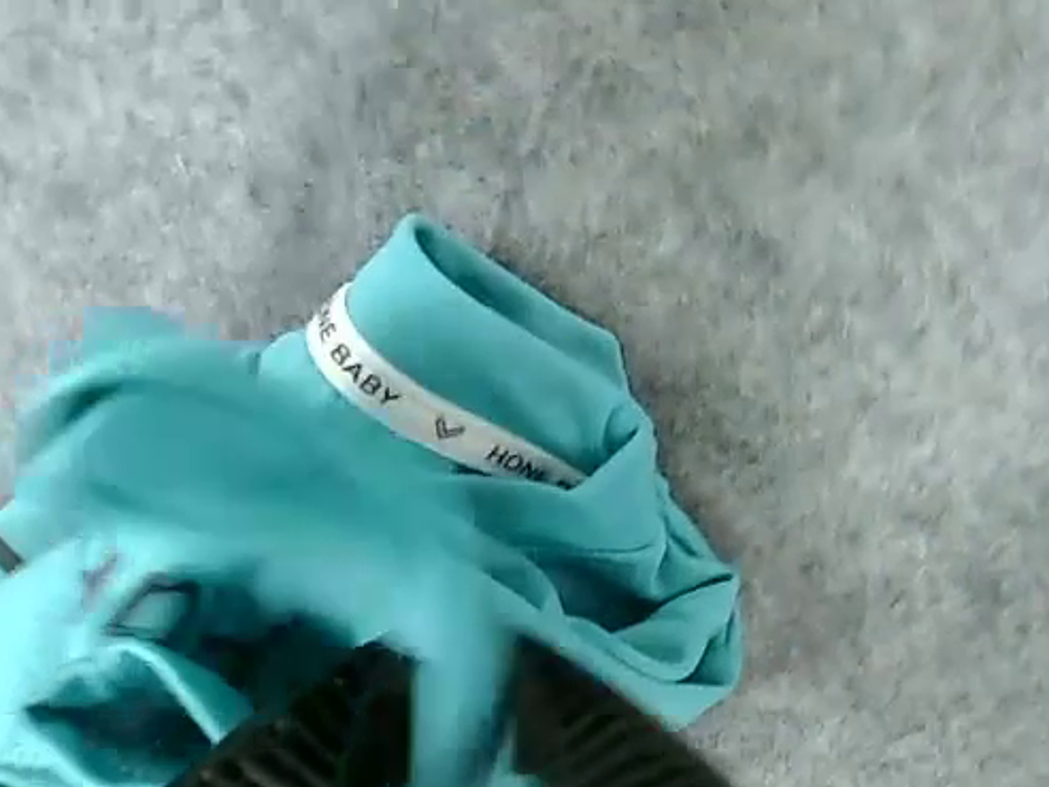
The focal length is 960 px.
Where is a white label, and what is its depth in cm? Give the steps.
Location: (452, 415)
Endpoints: (317, 314), (516, 478)
Size in the image = √((516 − 317)² + (478 − 314)²) = 258 px
Actual size ≈ 4.2 cm
Depth = focal length × actual size ÷ size in the image = 960 × 4.2 ÷ 258 = 15.6 cm
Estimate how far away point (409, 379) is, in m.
0.157
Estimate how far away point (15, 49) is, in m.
0.183
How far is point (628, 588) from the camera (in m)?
0.171
